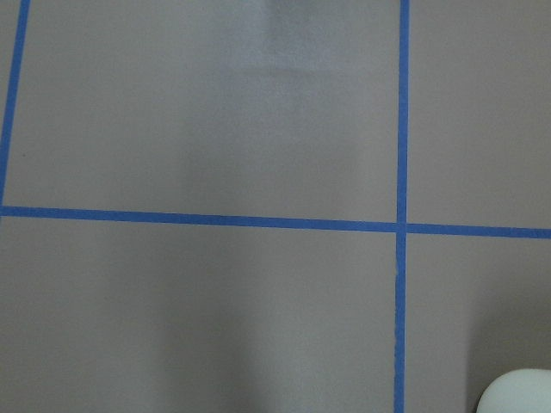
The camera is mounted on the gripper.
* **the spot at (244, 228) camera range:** 396 mm.
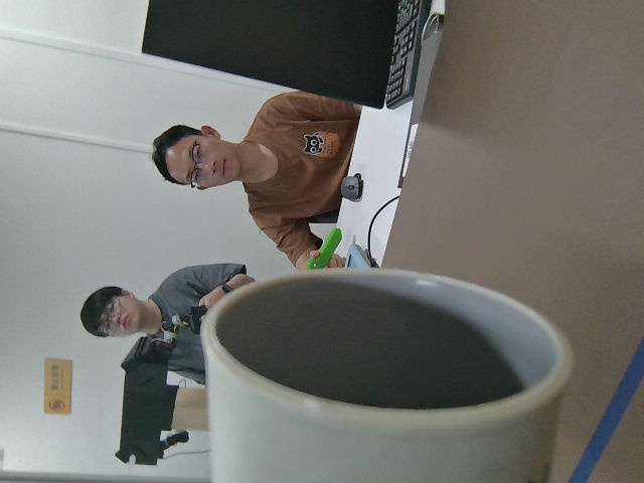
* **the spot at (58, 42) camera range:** 2164 mm.
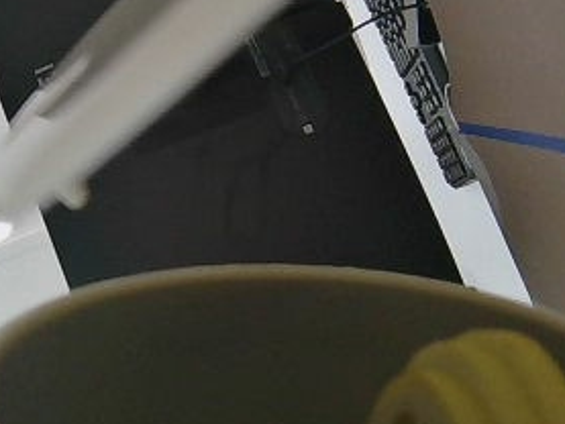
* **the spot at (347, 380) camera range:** 145 mm.
